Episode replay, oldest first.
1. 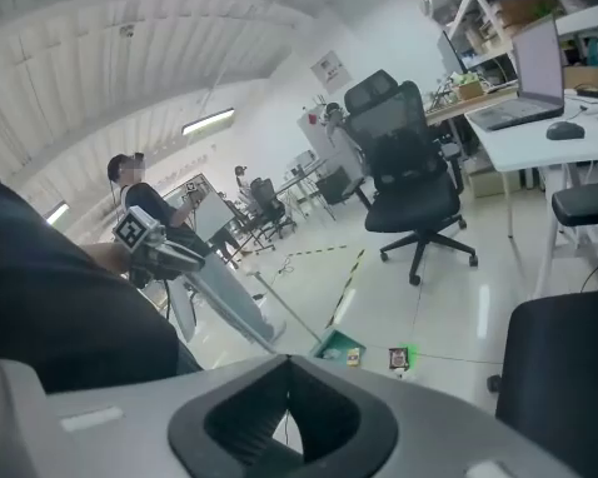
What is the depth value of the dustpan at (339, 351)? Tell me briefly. It's roughly 1.0 m from the lens.
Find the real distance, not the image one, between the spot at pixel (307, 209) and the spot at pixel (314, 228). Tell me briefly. I'd say 1.2 m.
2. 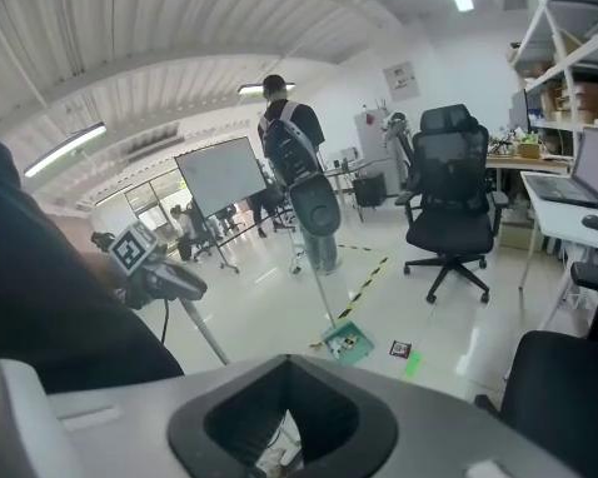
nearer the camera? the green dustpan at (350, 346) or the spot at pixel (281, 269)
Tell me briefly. The green dustpan at (350, 346) is nearer.
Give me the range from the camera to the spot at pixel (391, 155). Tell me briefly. Maybe 3.0 m.
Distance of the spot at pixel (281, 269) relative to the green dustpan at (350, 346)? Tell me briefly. Approximately 1.3 m.
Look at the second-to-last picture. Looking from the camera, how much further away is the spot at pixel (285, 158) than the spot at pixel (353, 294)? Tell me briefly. Estimated 2.7 m.
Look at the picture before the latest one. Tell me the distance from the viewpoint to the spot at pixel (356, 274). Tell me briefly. About 1.5 m.
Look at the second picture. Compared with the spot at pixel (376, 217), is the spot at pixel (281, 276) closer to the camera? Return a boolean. true
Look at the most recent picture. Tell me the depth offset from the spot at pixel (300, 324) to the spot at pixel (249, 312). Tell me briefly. Something like 0.3 m.
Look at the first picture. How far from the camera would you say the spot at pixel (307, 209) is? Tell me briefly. About 4.0 m.
